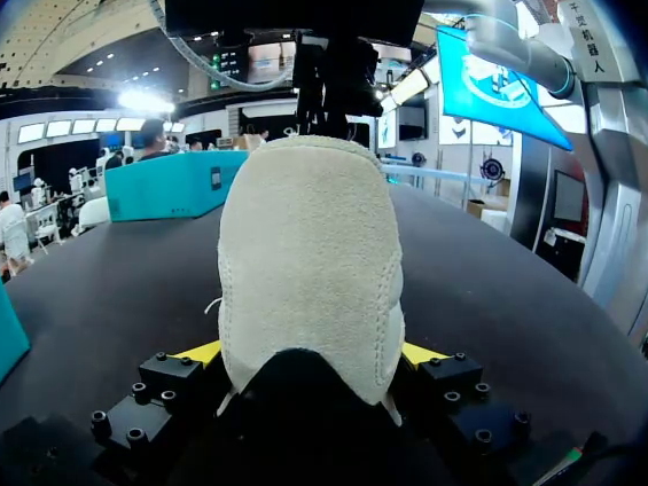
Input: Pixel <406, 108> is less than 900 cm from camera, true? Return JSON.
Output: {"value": true}
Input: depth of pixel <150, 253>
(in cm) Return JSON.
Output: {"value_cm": 28.0}
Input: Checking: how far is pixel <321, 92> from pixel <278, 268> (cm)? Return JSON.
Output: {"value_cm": 17.2}
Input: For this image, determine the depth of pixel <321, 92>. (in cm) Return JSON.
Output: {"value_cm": 17.6}
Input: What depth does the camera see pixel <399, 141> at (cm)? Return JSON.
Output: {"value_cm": 547.7}
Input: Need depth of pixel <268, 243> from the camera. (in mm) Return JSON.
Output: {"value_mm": 71}
